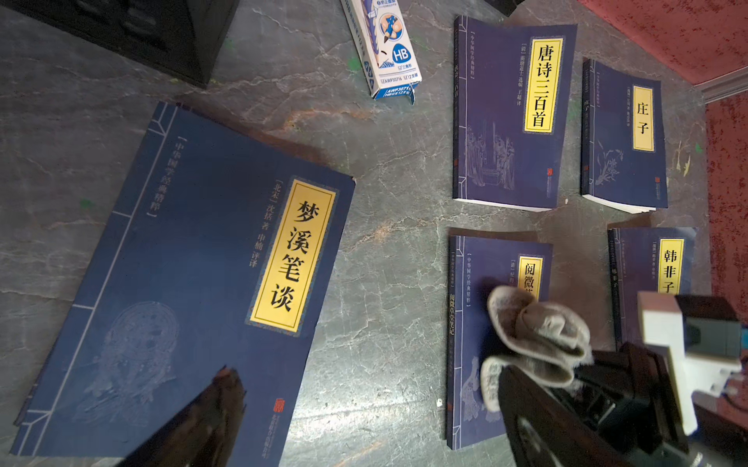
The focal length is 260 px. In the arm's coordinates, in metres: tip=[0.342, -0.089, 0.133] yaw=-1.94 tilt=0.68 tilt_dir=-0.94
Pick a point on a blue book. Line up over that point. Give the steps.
Blue book: at (203, 286)
Going straight down, the gripper lands at: (319, 325)
Offset right in the picture ~ -0.069 m
Offset up in the picture ~ 0.026 m
Picture right, in the arm's axes = (cos(yaw), sin(yaw)) = (cos(-1.94), sin(-1.94)) = (-0.361, -0.933)
Picture up, in the arm's axes = (-sin(yaw), cos(yaw)) = (0.933, -0.361)
Move = offset right * picture right + offset up * picture up = -0.069 * (-0.361, -0.933) + 0.026 * (0.933, -0.361) = (0.049, 0.055) m
Target = tip + move = (0.342, -0.089) + (0.049, 0.055) = (0.391, -0.034) m
Length of the move = sqrt(0.049**2 + 0.055**2) = 0.074 m
Already lined up (within 0.02 m)? 0.074 >= 0.02, so no
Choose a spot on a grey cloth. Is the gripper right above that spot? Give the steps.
Grey cloth: at (541, 329)
Going straight down, the gripper lands at: (319, 325)
Offset right in the picture ~ 0.199 m
Offset up in the picture ~ -0.021 m
Picture right, in the arm's axes = (cos(yaw), sin(yaw)) = (cos(-1.94), sin(-1.94)) = (-0.361, -0.933)
Picture up, in the arm's axes = (-sin(yaw), cos(yaw)) = (0.933, -0.361)
Move = offset right * picture right + offset up * picture up = 0.199 * (-0.361, -0.933) + (-0.021) * (0.933, -0.361) = (-0.091, -0.178) m
Target = tip + move = (0.342, -0.089) + (-0.091, -0.178) = (0.251, -0.267) m
Length of the move = sqrt((-0.091)**2 + (-0.178)**2) = 0.200 m
Lined up (within 0.02 m)? 0.200 >= 0.02, so no
